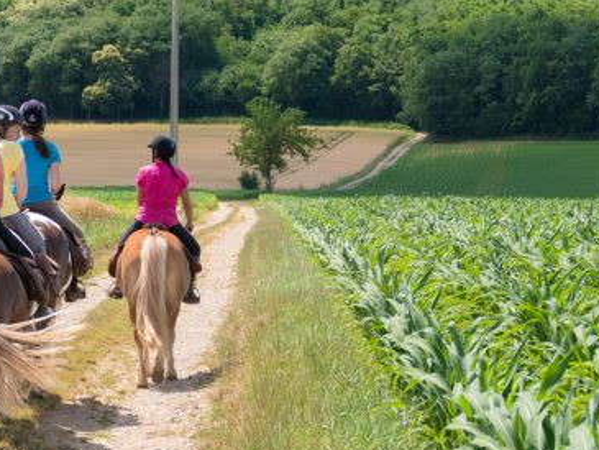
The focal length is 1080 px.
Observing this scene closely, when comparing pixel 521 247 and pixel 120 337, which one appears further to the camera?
pixel 120 337

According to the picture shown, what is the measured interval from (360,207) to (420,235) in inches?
461

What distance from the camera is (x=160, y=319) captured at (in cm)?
1073

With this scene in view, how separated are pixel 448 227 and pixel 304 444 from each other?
9.47 meters

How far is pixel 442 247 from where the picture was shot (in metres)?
12.1

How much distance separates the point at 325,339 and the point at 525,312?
91.3 inches

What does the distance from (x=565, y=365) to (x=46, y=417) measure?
17.6 feet

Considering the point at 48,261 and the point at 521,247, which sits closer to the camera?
the point at 48,261

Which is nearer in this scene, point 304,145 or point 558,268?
point 558,268

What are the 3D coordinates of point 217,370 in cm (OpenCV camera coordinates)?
(-85, 151, 1120)

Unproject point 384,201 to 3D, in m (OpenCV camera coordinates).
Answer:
(2.45, -0.69, 31.05)

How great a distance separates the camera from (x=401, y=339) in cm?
677

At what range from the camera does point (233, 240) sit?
30140mm

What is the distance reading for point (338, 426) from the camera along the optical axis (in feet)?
20.9

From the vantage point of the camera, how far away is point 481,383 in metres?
5.33

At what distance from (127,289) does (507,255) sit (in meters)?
3.86

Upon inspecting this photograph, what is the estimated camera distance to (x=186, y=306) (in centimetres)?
1619

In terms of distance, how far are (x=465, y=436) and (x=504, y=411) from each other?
0.59m

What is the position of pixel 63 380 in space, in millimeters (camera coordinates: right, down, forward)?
(-2354, 1545, 10693)

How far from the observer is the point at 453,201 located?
31.7 metres

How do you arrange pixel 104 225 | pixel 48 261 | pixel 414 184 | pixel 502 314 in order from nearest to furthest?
pixel 502 314, pixel 48 261, pixel 104 225, pixel 414 184

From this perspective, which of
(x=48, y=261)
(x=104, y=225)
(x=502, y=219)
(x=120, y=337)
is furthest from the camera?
(x=104, y=225)

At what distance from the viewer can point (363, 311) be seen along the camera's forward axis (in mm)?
9369
